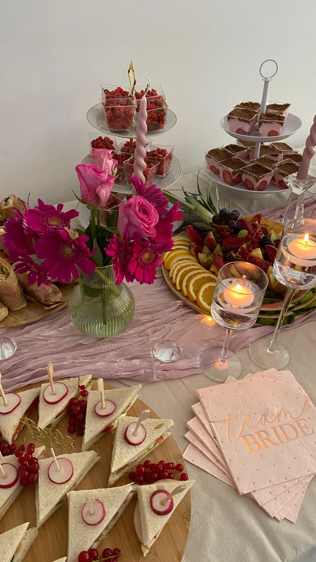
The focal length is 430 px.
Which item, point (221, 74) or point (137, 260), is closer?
point (137, 260)

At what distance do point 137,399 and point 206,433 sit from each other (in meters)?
0.17

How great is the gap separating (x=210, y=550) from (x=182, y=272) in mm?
741

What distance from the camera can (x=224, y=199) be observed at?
171 centimetres

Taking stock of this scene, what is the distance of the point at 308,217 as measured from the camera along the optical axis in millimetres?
1590

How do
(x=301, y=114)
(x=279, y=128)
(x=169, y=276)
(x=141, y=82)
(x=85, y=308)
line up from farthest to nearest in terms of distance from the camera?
(x=301, y=114) → (x=141, y=82) → (x=279, y=128) → (x=169, y=276) → (x=85, y=308)

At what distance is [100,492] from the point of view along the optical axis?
80 centimetres

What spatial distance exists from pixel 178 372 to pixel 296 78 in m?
2.24

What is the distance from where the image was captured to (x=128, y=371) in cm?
106

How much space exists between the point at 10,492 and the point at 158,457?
29 cm

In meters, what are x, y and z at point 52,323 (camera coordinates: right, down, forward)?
(-0.30, 0.12, 1.19)

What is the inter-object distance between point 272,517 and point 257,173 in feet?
3.79

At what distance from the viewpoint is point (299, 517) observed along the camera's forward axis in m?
0.81

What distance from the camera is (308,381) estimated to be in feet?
3.48

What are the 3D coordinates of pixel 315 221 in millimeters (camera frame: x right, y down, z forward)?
(397, -150, 1071)

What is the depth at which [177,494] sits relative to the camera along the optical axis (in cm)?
80

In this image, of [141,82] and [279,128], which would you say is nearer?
[279,128]

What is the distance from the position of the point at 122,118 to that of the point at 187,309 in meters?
0.63

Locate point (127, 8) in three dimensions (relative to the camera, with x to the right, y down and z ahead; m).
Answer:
(-0.13, -1.15, 1.80)

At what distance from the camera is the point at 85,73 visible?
6.11ft

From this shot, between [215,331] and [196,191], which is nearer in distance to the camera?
[215,331]

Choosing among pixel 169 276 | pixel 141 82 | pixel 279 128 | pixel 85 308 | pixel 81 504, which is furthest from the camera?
pixel 141 82

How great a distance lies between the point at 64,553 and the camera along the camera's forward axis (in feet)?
2.44
